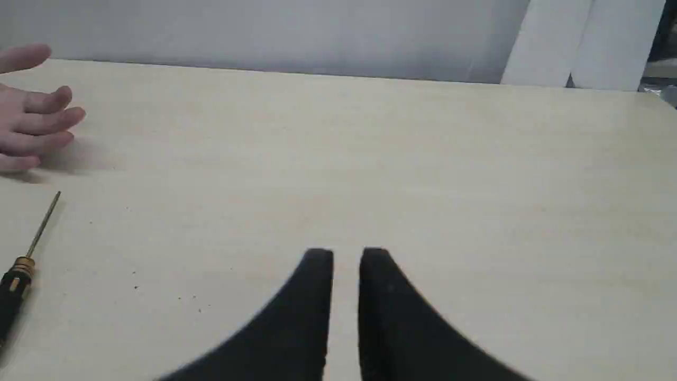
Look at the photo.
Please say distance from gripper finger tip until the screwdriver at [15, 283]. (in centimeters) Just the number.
28.5

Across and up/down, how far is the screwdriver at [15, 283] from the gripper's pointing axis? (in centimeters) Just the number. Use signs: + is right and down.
(-21.3, 10.7)

